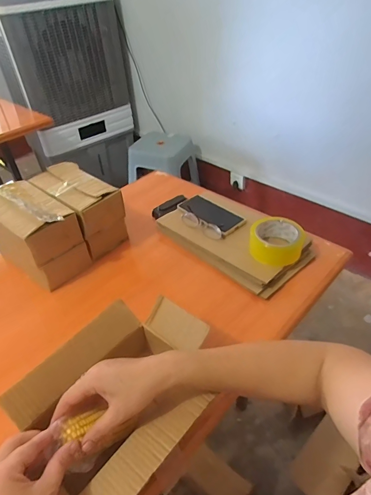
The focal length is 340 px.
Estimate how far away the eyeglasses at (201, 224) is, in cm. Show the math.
Edges: (181, 215), (222, 237)
Actual span ~ 10.9 cm
Span in the image = sqrt((222 - 181)**2 + (237 - 215)**2) = 47 px
Depth = focal length * actual span / span in the image = 340 * 10.9 / 47 = 78.9 cm
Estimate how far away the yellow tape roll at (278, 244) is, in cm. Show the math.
Edges: (249, 241), (305, 241)
Actual span ~ 11.8 cm
Span in the image = 305 - 249 = 56 px
Depth = focal length * actual span / span in the image = 340 * 11.8 / 56 = 71.6 cm
